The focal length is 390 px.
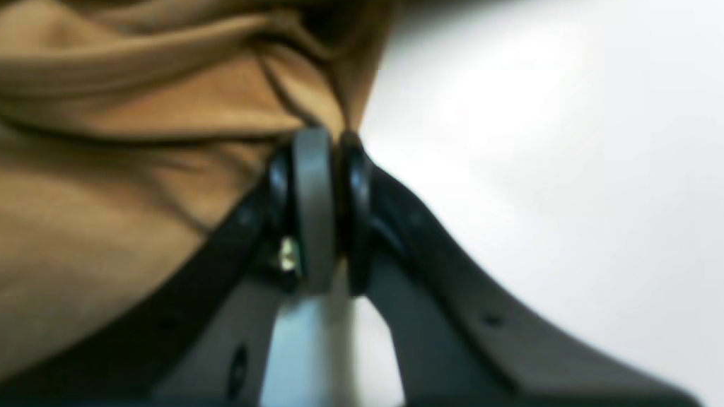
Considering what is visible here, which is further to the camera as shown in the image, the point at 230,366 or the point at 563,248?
the point at 563,248

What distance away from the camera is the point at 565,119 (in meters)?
0.121

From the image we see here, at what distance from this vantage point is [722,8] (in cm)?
12.1

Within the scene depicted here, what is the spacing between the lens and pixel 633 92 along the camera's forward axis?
12.1 cm

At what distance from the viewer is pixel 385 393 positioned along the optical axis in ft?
0.399

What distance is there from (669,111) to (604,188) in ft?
0.099

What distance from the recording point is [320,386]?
0.120 metres

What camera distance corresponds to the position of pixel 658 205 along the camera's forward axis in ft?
0.416

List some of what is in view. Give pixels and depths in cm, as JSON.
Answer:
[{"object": "t-shirt", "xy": [57, 203], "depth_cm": 10.5}]

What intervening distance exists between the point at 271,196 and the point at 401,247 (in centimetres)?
3.4

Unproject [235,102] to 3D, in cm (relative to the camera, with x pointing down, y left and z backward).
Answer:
(-3.0, 3.7, -11.1)

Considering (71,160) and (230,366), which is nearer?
(230,366)

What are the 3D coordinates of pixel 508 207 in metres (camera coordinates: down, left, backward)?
(0.001, -0.044, -0.123)

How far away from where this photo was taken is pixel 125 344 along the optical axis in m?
0.052

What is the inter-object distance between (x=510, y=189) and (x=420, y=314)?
6.6 cm

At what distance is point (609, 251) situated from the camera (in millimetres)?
127
